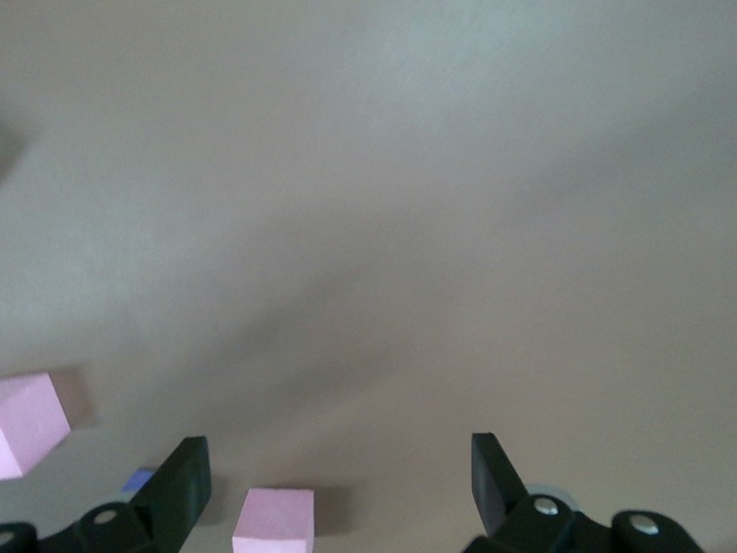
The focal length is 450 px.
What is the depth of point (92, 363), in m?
0.40
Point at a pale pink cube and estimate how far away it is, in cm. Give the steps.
Position in the image: (35, 425)
Edges: (35, 375), (35, 466)
Size in the image = 466 - 375 = 91 px
Real size ≈ 7.6 cm
Depth = focal length · real size / size in the image = 450 · 7.6 / 91 = 37.6 cm
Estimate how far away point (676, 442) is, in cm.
41.2
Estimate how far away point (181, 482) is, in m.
0.13
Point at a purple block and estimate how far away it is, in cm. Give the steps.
Position in the image: (278, 517)
Edges: (238, 520), (313, 520)
Size in the image = 313 - 238 = 75 px
Real size ≈ 6.7 cm
Depth = focal length · real size / size in the image = 450 · 6.7 / 75 = 40.2 cm
